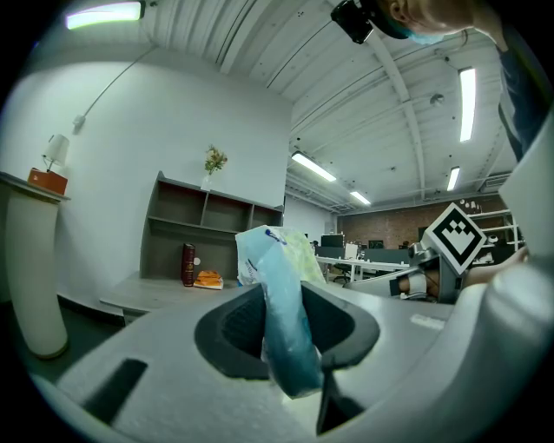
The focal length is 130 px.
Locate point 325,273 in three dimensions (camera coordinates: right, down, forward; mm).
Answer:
(1253, 1352, 3171)

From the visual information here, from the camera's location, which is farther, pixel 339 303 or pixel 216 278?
pixel 216 278

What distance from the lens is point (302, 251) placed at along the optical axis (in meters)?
0.125

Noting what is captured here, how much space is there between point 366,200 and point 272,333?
15.036ft

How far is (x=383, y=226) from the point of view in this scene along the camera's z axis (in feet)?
13.710

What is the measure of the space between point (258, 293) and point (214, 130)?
47.78 inches

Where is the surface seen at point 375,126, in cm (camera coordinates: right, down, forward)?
(155.1, -150.5, 149.3)

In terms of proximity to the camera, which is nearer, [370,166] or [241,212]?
[241,212]

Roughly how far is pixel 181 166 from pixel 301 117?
186.7cm

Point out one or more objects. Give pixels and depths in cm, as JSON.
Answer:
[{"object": "pack", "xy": [279, 261], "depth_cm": 10.5}]

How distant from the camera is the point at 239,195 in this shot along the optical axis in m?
0.972

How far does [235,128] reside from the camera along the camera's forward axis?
97.9 centimetres

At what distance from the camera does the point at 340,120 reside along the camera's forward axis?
5.197ft

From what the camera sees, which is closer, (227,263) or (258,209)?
(227,263)

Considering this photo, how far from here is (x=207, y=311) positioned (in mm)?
60

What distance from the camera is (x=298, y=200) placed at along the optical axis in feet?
14.544

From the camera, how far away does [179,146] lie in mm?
732

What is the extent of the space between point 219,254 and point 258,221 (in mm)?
393
